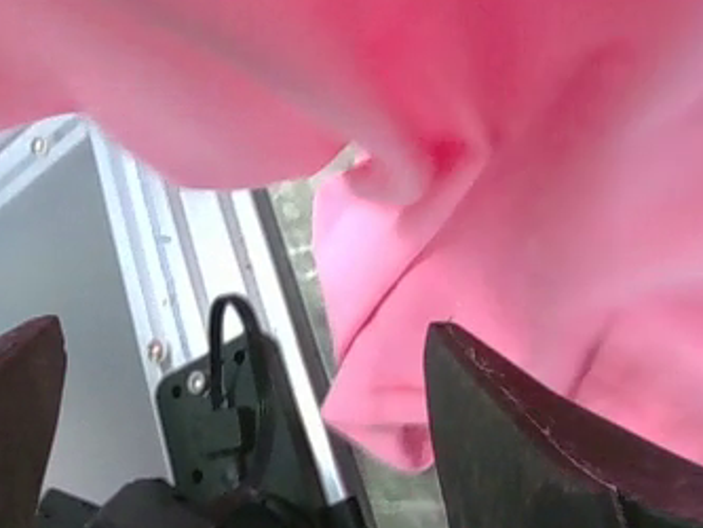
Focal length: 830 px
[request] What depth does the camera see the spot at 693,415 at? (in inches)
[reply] roughly 9.3 inches
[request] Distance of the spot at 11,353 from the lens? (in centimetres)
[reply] roughly 11.7 centimetres
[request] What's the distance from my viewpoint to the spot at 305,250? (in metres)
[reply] roughly 0.367 metres
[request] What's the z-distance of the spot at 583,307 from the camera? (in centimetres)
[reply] roughly 24.2 centimetres
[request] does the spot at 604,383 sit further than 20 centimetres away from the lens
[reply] yes
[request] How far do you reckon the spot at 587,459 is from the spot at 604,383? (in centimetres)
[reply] roughly 17.4 centimetres
